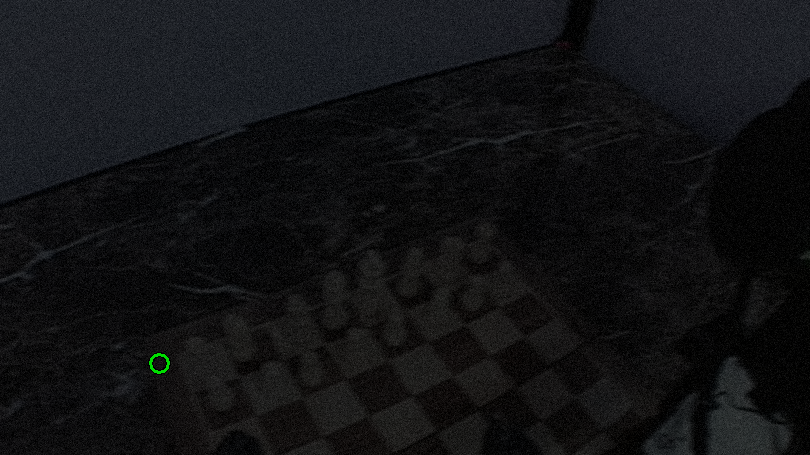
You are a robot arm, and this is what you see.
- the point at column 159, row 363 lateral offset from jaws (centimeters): left by 14
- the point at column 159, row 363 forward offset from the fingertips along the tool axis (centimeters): 17
